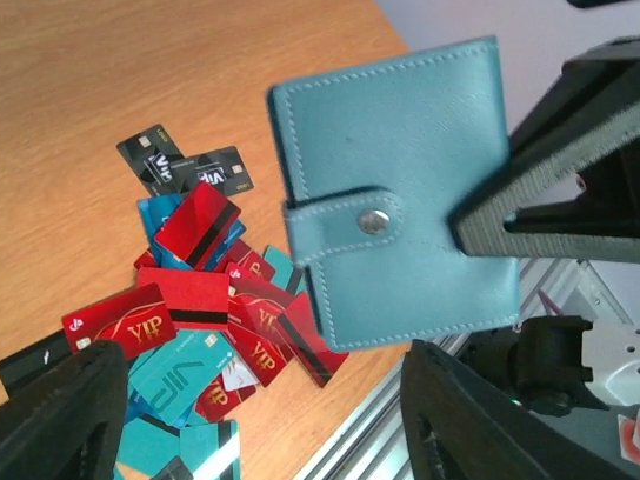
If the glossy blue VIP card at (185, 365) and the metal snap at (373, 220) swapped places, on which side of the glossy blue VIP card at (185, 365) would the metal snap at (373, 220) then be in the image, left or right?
left

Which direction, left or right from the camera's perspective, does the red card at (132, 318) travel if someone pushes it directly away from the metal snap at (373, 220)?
left

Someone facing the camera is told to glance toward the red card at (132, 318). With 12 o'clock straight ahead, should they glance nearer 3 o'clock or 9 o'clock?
3 o'clock

